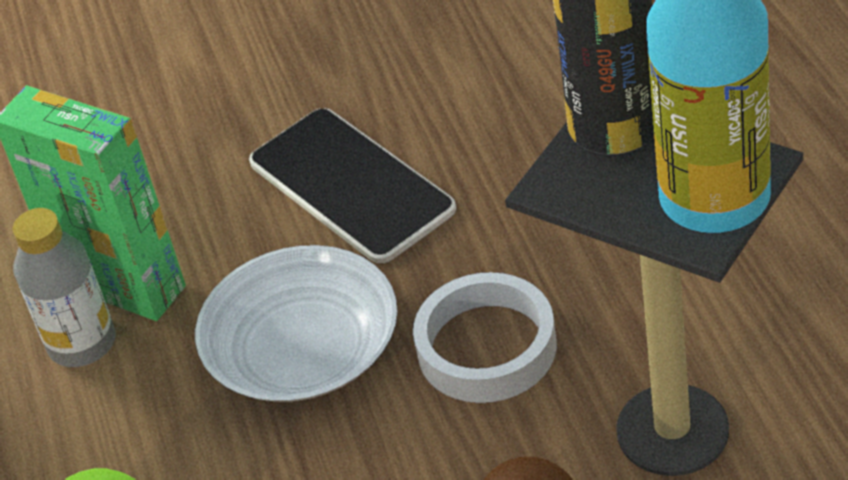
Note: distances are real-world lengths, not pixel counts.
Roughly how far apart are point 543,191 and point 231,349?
33.6 cm

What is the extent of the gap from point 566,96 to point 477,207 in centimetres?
33.6

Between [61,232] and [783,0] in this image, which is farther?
[783,0]

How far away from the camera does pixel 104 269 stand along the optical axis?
139.3cm

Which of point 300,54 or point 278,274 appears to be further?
point 300,54

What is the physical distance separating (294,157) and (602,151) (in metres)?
0.420

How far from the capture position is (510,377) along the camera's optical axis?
1304 mm

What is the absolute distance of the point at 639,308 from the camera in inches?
53.37

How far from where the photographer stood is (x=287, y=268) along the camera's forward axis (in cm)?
140.0

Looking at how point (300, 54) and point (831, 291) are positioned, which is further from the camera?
point (300, 54)

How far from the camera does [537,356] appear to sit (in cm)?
130.8

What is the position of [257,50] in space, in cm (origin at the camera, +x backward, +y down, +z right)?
(-159.7, -15.1, -13.3)

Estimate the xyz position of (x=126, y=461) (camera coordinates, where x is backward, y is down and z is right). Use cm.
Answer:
(-132.5, 14.7, -19.7)

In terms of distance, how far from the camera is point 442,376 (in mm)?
1313

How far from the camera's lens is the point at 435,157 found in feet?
4.869

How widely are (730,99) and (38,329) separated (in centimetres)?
57.3

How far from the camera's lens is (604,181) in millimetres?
1114
